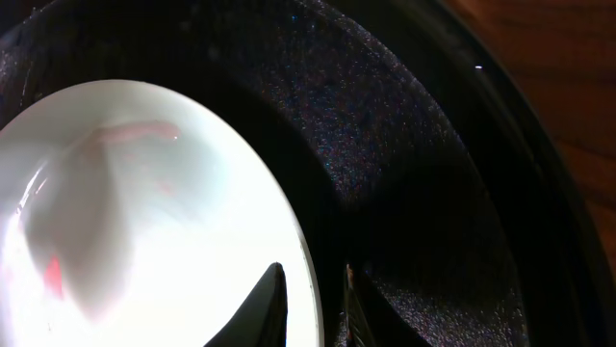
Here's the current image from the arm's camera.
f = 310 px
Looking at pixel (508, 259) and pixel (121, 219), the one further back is pixel (121, 219).
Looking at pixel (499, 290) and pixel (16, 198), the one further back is pixel (16, 198).
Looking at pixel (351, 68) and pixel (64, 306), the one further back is pixel (64, 306).
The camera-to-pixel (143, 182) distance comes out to 14.1 centimeters.
